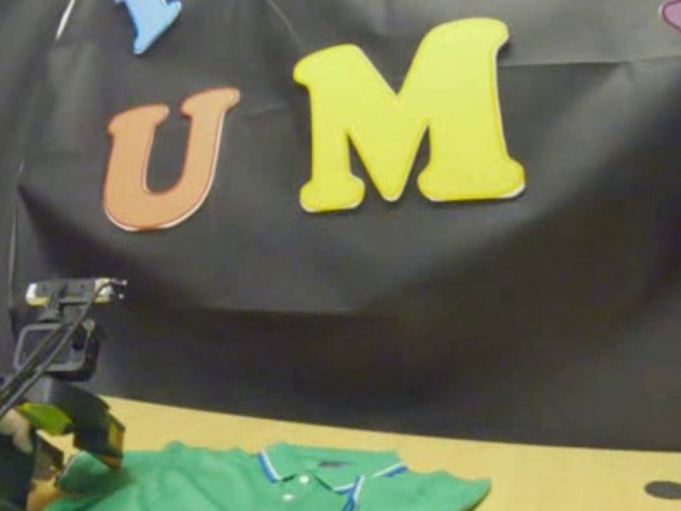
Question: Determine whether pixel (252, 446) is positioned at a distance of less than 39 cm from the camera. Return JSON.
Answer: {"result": false}

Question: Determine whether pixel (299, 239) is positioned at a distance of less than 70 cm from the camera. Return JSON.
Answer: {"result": false}

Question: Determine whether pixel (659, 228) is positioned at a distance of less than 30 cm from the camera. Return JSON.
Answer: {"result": false}

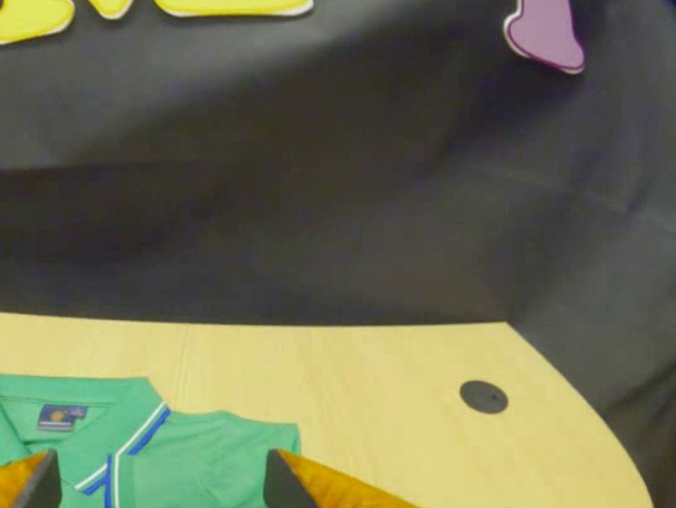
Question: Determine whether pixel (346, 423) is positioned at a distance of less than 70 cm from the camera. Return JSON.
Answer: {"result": true}

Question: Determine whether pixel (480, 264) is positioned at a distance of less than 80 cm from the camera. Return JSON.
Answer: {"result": true}

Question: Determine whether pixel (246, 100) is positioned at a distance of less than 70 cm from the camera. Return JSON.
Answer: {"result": true}

